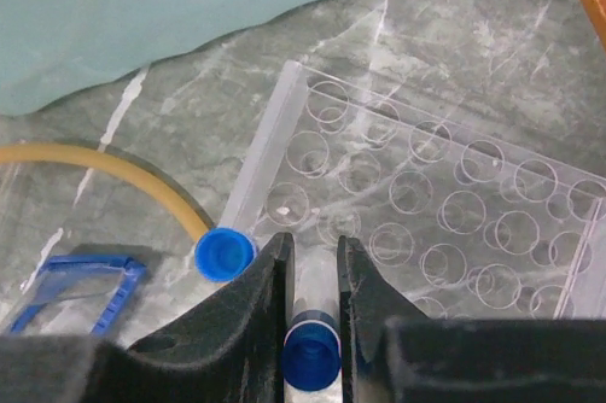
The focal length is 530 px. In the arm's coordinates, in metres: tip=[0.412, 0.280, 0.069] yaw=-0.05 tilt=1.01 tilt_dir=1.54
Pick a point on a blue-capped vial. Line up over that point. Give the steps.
Blue-capped vial: at (313, 334)
Going straight down, the gripper lands at: (328, 253)
Error right in the image ~ 0.002 m
Error up in the image ~ -0.018 m
Image right, in the arm's axes = (cos(yaw), sin(yaw)) = (cos(-0.05), sin(-0.05)) = (0.999, -0.050)
Image up, in the arm's axes = (-sin(yaw), cos(yaw)) = (0.050, 0.999)
Move = error right * image right + error up * image up = 0.002 * (0.999, -0.050) + (-0.018) * (0.050, 0.999) = (0.001, -0.018) m
New position = tip + move = (0.412, 0.280) + (0.001, -0.018) = (0.413, 0.262) m
Length of the move = sqrt(0.001**2 + (-0.018)**2) = 0.018 m
Lined up before moving (within 0.02 m)? 0.018 < 0.02, so yes
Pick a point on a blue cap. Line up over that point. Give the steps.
Blue cap: at (225, 250)
Going straight down, the gripper lands at: (328, 253)
Error right in the image ~ -0.021 m
Error up in the image ~ -0.001 m
Image right, in the arm's axes = (cos(yaw), sin(yaw)) = (cos(-0.05), sin(-0.05)) = (0.999, -0.050)
Image up, in the arm's axes = (-sin(yaw), cos(yaw)) = (0.050, 0.999)
Move = error right * image right + error up * image up = -0.021 * (0.999, -0.050) + (-0.001) * (0.050, 0.999) = (-0.021, 0.000) m
New position = tip + move = (0.412, 0.280) + (-0.021, 0.000) = (0.391, 0.280) m
Length of the move = sqrt((-0.021)**2 + 0.000**2) = 0.021 m
Lined up before moving (within 0.02 m)? 0.021 >= 0.02, so no
